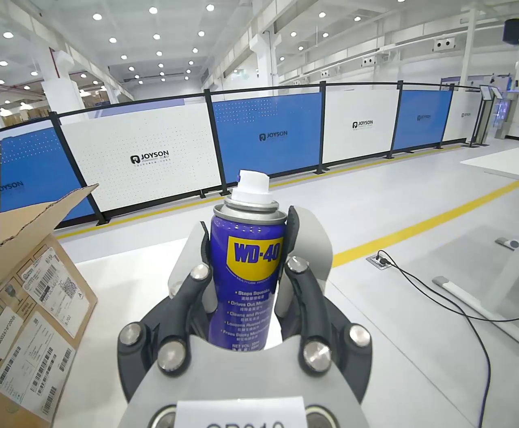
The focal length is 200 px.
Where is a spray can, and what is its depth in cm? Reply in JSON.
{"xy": [247, 225], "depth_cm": 9.6}
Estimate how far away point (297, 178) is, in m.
2.66
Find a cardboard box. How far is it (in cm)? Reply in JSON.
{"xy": [47, 303], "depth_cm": 26.0}
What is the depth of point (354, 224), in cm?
157.5
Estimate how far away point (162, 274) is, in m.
0.41
